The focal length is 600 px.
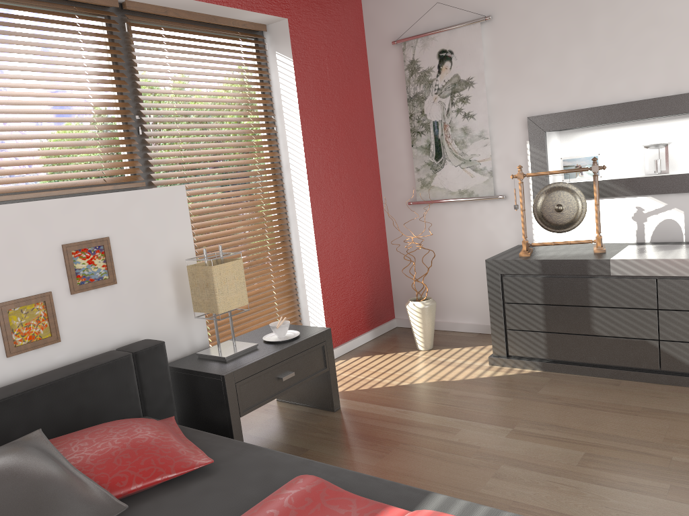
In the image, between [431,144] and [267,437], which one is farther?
[431,144]

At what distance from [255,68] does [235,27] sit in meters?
0.27

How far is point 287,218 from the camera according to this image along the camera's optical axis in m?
3.80

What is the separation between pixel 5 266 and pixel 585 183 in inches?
116

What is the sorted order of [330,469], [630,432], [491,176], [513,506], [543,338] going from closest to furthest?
[330,469]
[513,506]
[630,432]
[543,338]
[491,176]

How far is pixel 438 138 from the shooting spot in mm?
3930

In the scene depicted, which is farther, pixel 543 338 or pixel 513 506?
pixel 543 338

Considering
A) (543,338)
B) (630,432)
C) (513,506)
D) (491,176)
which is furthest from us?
(491,176)

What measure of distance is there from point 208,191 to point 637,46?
7.94ft

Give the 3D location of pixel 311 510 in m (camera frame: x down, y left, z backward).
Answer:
(0.64, 0.08, -1.50)

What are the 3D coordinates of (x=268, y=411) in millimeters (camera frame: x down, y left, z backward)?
(795, 395, -3084)

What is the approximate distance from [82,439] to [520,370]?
2259mm

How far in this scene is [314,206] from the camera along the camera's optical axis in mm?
3697

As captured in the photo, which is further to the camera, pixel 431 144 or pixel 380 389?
pixel 431 144

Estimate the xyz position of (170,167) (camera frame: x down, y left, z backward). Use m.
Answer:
(-0.47, 0.89, -3.07)

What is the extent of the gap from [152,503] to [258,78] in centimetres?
256

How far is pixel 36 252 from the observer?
88.6 inches

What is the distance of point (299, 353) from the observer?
2766mm

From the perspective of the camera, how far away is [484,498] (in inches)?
81.8

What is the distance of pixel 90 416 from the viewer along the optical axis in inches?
87.4

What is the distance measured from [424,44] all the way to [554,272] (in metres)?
1.75

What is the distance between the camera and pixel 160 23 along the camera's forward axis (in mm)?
3004

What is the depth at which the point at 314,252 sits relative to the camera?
12.2 feet
